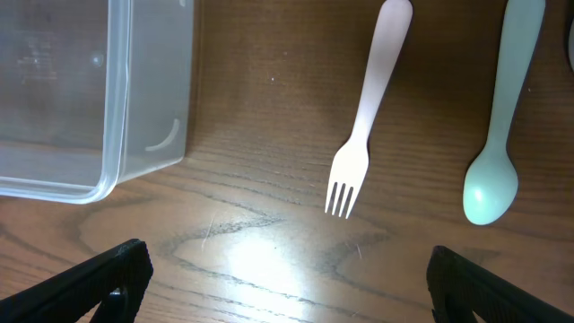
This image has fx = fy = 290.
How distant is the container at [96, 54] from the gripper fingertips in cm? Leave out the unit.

24.7

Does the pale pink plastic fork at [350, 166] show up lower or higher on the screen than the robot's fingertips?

Higher.

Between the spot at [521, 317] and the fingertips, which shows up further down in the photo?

The spot at [521, 317].

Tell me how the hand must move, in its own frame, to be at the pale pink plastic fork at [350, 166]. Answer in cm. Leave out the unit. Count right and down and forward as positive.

(4.9, 2.4, 12.5)

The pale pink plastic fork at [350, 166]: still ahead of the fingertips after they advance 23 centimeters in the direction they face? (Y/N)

N.

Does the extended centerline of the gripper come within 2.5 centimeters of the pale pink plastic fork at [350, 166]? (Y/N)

N.

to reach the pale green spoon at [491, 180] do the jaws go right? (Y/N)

Y.

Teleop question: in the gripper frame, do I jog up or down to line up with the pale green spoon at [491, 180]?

down

